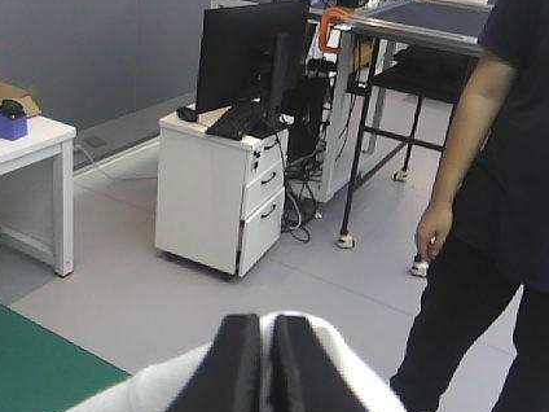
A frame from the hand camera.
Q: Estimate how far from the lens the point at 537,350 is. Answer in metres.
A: 1.55 m
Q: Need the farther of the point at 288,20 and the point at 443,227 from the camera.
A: the point at 288,20
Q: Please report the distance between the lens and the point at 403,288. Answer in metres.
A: 2.87 m
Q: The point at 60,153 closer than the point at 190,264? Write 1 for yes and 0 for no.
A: 1
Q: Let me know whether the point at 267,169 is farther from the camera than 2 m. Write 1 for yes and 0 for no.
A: 1
